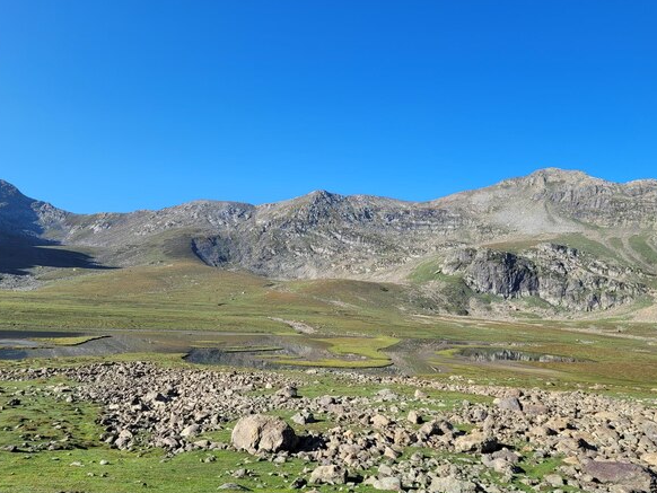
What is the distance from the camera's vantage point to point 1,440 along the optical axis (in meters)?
28.1

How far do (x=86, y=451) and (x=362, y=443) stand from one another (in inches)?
608

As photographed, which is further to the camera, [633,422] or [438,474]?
[633,422]

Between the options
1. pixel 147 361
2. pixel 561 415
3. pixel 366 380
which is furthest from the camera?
pixel 147 361

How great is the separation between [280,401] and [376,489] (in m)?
21.8

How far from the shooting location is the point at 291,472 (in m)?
24.1

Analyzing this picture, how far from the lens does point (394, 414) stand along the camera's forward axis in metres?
38.0

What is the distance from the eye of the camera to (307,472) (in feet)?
79.2

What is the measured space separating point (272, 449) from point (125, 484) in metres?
8.45

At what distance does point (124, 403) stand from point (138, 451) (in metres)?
13.9

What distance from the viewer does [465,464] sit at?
85.8ft

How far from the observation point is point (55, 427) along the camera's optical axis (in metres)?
32.1

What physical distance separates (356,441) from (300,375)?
39279mm

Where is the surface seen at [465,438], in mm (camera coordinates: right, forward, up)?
(8378, 29463, -11746)

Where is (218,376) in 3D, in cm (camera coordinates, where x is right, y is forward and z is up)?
(-1365, 6044, -1620)

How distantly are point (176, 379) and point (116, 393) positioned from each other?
1118cm

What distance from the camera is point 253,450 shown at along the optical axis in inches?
1072

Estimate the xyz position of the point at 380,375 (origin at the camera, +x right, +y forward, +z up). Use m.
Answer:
(8.65, 79.52, -21.25)

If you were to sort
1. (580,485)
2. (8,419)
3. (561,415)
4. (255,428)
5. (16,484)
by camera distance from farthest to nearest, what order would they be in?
(561,415)
(8,419)
(255,428)
(580,485)
(16,484)

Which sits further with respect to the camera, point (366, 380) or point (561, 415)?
point (366, 380)

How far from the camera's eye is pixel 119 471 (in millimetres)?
23260

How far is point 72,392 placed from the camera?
45.3 meters
